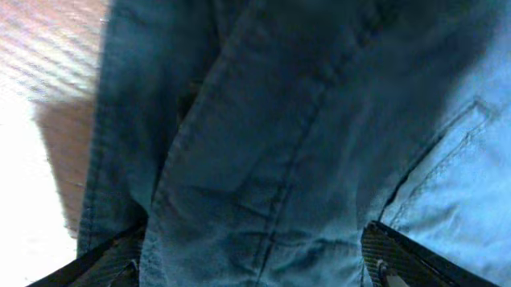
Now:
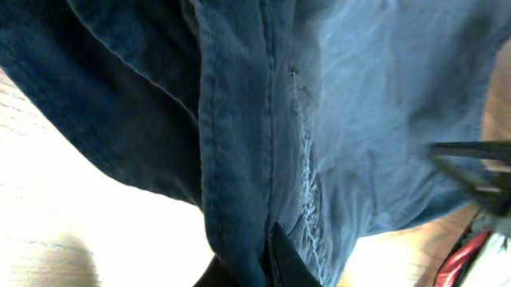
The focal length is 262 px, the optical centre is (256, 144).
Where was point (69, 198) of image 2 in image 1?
out of view
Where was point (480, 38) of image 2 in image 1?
out of view
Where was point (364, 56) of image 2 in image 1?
[498, 225]
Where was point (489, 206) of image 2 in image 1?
moved
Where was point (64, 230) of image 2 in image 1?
out of view
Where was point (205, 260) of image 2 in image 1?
out of view
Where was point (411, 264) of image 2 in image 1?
out of view
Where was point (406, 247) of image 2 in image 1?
out of view
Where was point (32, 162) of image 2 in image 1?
out of view
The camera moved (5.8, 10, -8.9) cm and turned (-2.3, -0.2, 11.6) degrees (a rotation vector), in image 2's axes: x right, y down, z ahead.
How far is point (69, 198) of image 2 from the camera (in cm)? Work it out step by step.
Same point in image 1: out of view, so can't triangulate
Estimated depth ≈ 20.2 cm
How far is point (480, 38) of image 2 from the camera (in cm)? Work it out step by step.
Same point in image 1: out of view, so can't triangulate
Estimated depth ≈ 32.4 cm
